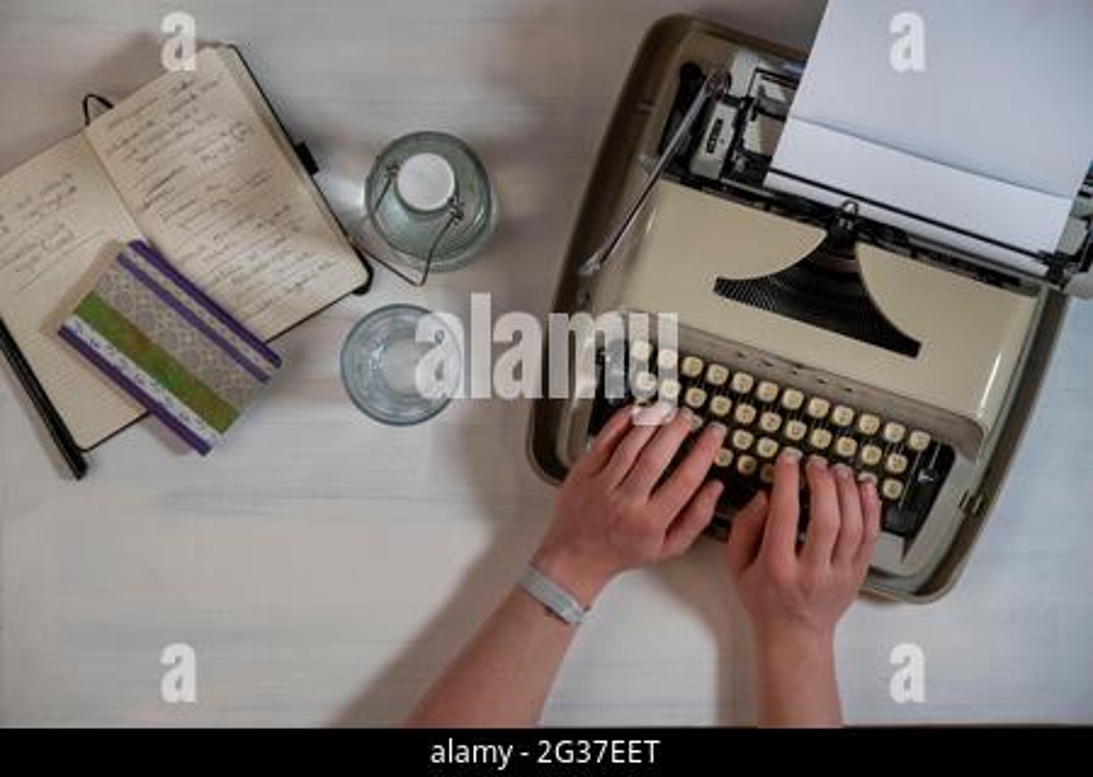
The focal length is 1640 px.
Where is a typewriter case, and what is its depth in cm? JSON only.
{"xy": [630, 185], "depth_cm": 117.5}
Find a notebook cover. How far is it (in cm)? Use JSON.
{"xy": [171, 346], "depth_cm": 119.0}
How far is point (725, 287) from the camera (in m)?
1.117
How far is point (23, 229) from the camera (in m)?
1.206
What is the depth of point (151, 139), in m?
1.204
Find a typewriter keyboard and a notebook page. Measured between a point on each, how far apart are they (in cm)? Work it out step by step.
Typewriter keyboard: pixel (785, 428), depth: about 117.0 cm
Notebook page: pixel (224, 197), depth: about 120.6 cm
Offset across the image: about 44.1 cm
Depth offset = 120.6 - 117.0 = 3.6 cm
Total distance = sqrt(offset across the image^2 + depth offset^2) = sqrt(44.1^2 + 3.6^2) = 44.2 cm
